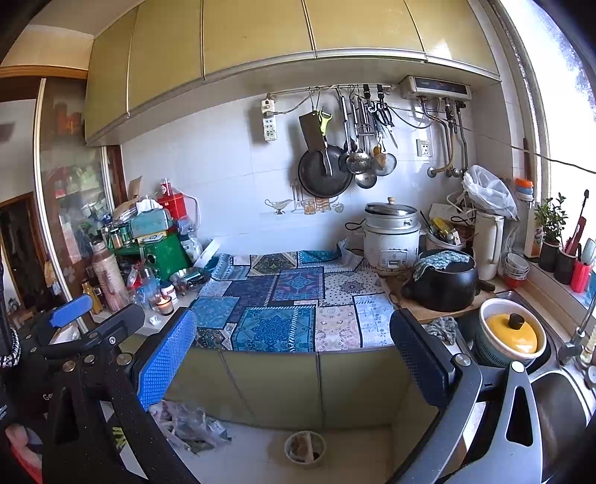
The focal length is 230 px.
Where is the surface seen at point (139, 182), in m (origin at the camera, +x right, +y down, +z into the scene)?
(-0.837, -0.353, 1.031)

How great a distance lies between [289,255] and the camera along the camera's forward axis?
44.13 inches

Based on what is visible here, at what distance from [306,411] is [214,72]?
54.10 inches

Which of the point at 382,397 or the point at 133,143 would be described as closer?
the point at 382,397

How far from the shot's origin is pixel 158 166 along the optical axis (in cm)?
105.9

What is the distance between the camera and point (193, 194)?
109.1 centimetres

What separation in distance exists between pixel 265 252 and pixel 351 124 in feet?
2.399

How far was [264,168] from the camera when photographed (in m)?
1.011

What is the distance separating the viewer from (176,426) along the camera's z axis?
2.534 feet

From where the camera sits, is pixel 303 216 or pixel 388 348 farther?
pixel 303 216

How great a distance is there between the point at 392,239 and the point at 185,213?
1.007 meters

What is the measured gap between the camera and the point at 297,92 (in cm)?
84.8

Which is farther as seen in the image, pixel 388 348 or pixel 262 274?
pixel 262 274

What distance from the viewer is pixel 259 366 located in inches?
27.57

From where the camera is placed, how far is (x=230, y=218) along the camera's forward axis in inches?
43.87

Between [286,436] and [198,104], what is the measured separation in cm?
165.7

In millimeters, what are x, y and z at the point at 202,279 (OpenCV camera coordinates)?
(-393, 146, 957)
